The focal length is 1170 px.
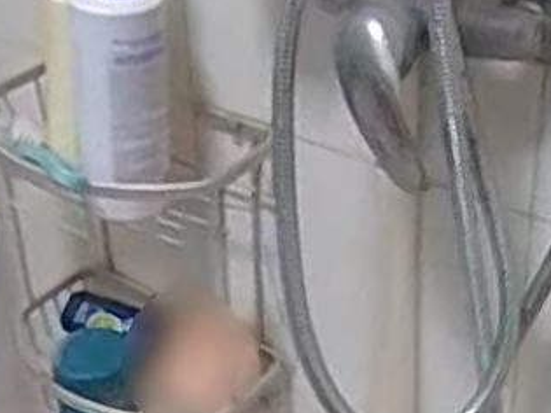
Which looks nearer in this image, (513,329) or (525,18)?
(525,18)

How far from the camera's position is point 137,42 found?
0.780 m

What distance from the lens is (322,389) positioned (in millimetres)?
700

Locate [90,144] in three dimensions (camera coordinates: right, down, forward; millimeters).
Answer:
(-131, -44, 837)

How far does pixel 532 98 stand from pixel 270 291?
0.982ft

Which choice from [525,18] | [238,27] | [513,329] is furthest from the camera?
[238,27]

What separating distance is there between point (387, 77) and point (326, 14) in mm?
90

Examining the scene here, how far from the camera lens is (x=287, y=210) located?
696mm

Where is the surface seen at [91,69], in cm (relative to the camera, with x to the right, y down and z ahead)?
(-12.4, -9.3, 80.2)

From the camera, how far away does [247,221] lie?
90.3 centimetres

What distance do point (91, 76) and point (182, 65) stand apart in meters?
0.098

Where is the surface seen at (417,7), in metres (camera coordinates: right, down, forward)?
(0.076, -0.106, 0.624)

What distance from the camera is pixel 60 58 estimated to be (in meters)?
0.882

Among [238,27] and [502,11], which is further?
[238,27]

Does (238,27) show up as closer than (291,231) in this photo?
No

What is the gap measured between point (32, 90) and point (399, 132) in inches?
16.13

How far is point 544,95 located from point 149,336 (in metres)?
0.424

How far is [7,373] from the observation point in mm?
1239

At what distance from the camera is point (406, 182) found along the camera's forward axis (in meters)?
0.650

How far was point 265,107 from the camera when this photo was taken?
82.9 centimetres

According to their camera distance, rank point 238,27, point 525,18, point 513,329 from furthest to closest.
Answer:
point 238,27, point 513,329, point 525,18

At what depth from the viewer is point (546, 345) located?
809 mm
